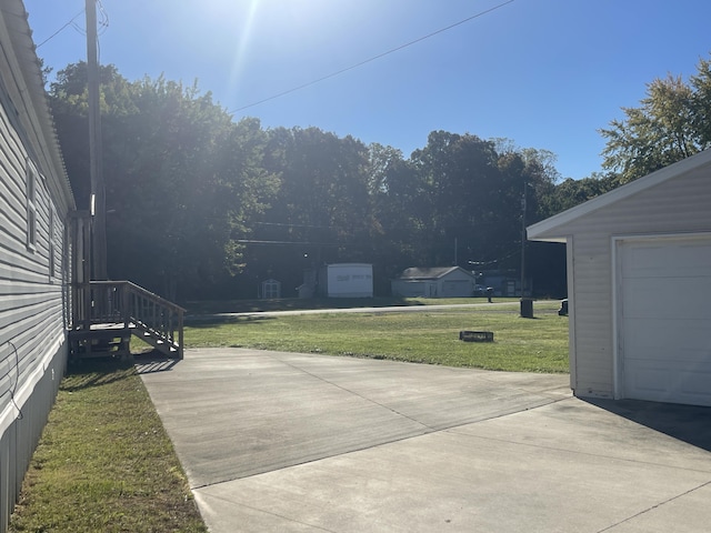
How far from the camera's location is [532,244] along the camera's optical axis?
2943 inches

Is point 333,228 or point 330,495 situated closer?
point 330,495

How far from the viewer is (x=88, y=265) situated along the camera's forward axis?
1374cm

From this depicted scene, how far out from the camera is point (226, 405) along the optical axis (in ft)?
27.7

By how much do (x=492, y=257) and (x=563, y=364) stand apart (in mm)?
68521

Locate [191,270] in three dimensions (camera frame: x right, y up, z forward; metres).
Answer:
(-9.35, -0.22, 36.75)

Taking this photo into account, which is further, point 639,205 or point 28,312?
point 639,205

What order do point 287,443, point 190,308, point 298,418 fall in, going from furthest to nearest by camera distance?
point 190,308 > point 298,418 > point 287,443

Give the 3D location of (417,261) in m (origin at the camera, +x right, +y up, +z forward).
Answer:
(7.47, 0.61, 78.00)

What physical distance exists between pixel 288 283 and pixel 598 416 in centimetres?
5688

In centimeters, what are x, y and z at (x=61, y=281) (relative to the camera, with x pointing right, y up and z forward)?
(-520, -27, 1139)

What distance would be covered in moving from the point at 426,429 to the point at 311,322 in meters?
22.0

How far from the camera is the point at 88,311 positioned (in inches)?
512

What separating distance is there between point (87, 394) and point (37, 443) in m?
3.20

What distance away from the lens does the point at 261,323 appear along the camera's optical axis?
94.1 feet

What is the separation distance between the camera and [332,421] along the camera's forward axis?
24.8 ft

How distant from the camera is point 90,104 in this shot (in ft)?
53.3

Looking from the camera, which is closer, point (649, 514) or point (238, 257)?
point (649, 514)

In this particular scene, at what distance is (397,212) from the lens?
3088 inches

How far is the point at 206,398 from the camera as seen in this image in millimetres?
8984

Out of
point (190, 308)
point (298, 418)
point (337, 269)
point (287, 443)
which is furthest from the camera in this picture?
point (337, 269)

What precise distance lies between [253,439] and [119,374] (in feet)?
18.4

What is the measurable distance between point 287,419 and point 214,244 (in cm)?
3047
